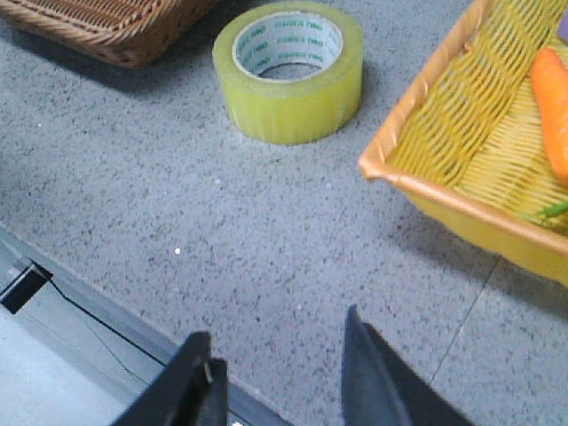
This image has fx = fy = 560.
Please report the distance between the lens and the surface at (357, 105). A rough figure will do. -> about 44cm
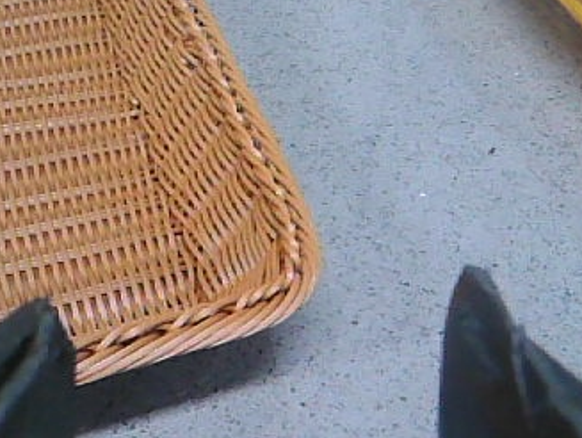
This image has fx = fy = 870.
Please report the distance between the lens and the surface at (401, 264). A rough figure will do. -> about 41cm
